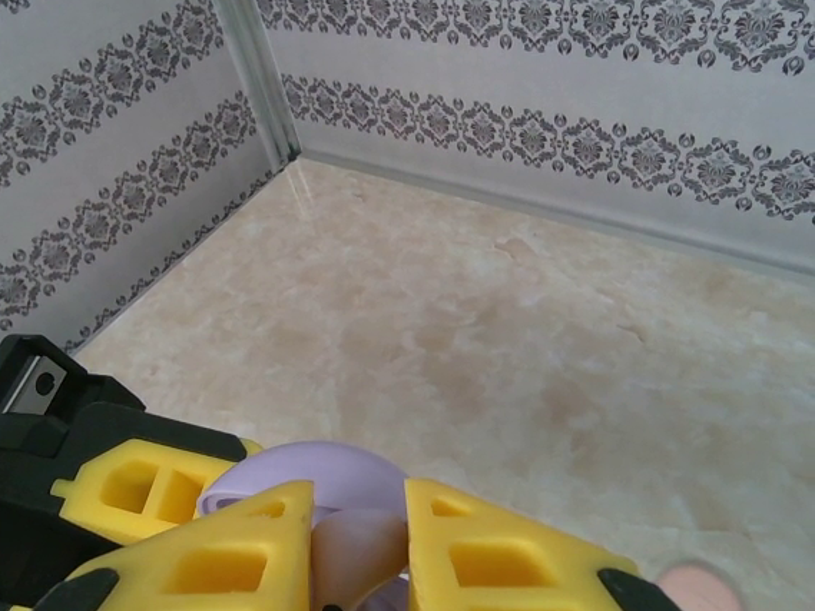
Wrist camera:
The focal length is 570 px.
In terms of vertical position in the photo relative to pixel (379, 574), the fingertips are further up.
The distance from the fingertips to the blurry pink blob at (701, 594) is 35.7 cm.
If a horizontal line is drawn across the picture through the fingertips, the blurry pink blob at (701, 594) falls below it.
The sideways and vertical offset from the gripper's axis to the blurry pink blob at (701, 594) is 21.1 cm to the right and 24.0 cm down.
